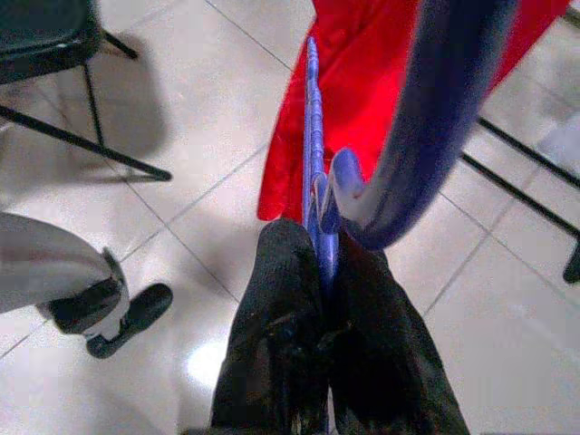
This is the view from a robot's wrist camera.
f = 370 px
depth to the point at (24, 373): 70.8 centimeters.
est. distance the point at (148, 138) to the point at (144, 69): 22.6 centimeters.
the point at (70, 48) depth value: 55.1 centimeters.
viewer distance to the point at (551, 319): 82.6 centimeters.
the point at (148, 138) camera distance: 91.2 centimeters.
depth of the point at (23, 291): 35.8 centimeters.
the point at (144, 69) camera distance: 99.3 centimeters.
